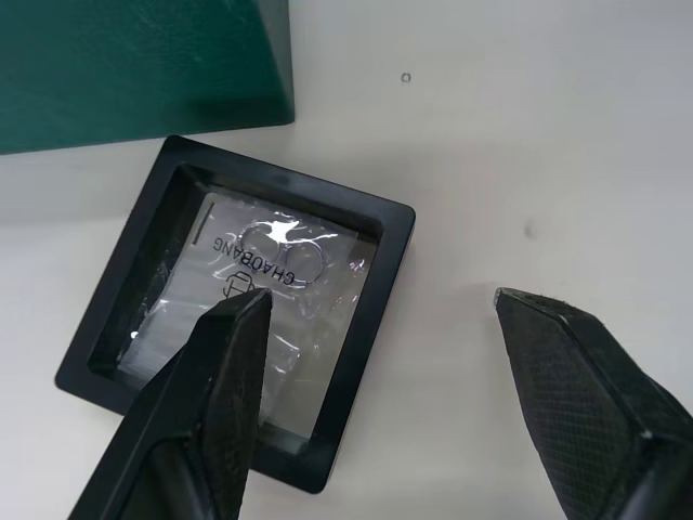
[request] Would you say the point at x=260, y=105 lies more than 6 inches from where the camera is?
[reply] no
[request] Tell me if the point at x=546, y=421 is farther away than the point at x=331, y=117.
[reply] no
[request] I need to know: is the point at x=444, y=24 nearer the camera than the point at x=18, y=91 is?
[reply] no
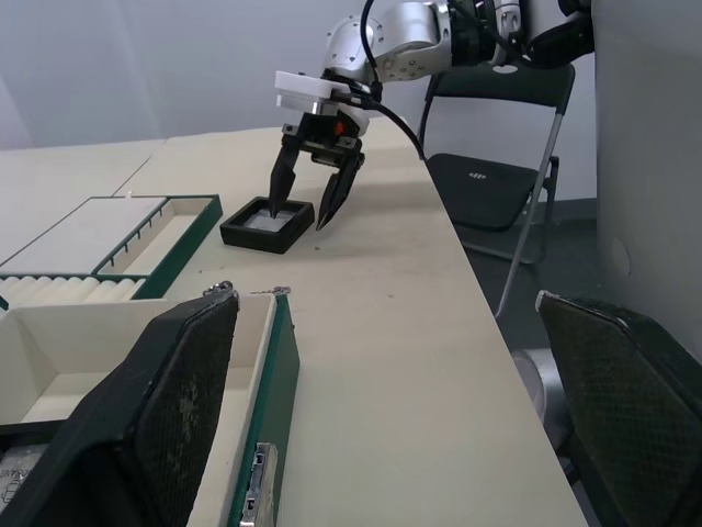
[request] Would you say the point at x=489, y=349 lies more than 8 inches from where the camera is?
[reply] yes
[request] Tell me if the point at x=147, y=250 is farther away than the point at x=298, y=491.
[reply] yes
[request] I need to know: is the point at x=327, y=424 nearer the camera than the point at x=353, y=321 is?
[reply] yes
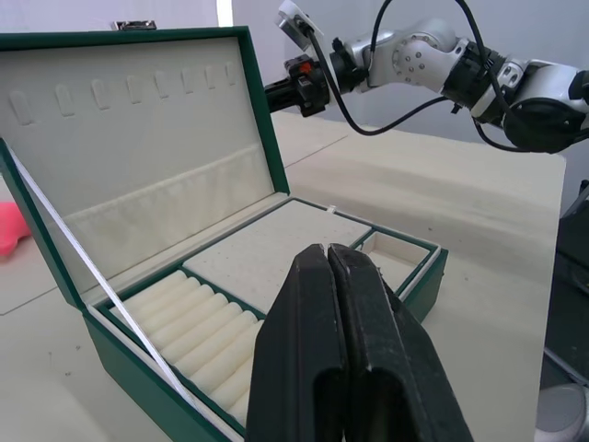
[request] Would you say the point at x=156, y=298 lies more than 20 inches from where the camera is?
[reply] no
[request] Tell me if the point at x=382, y=319 is farther away than the point at x=56, y=158.
[reply] no
[request] I need to know: is the point at x=375, y=210 nearer the camera than the point at x=65, y=414 is?
[reply] no
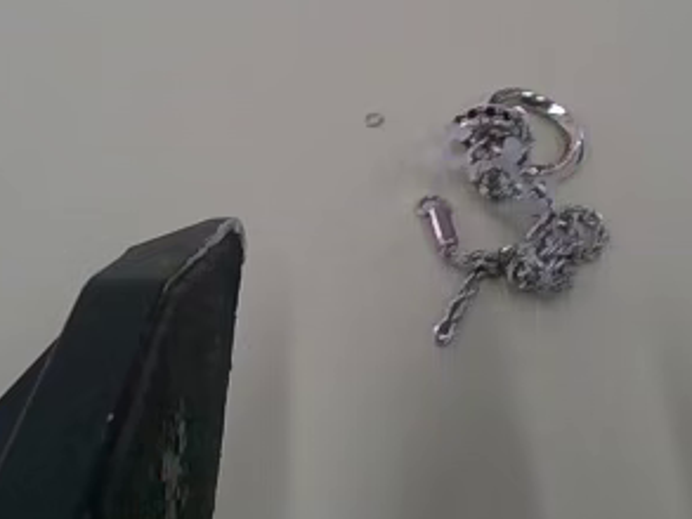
[request] Would you say the point at x=145, y=458 lies more than 5 inches from where the camera is?
[reply] no
[request] Tell me if the point at x=362, y=112 is farther away than the point at x=213, y=336.
[reply] yes
[request] I need to know: is the point at x=539, y=310 nearer the camera than the point at x=88, y=314 is?
[reply] no
